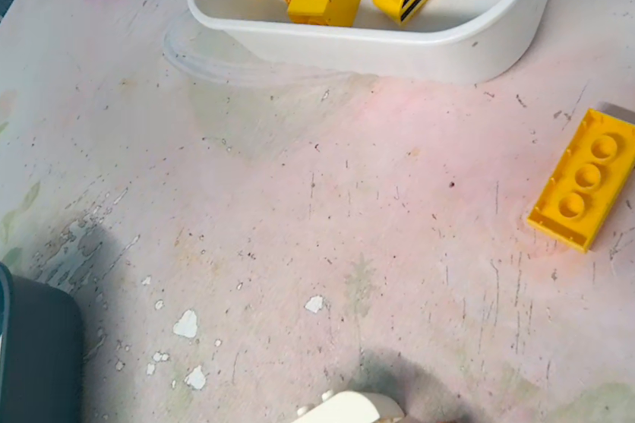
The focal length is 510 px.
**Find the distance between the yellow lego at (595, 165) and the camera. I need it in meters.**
0.259

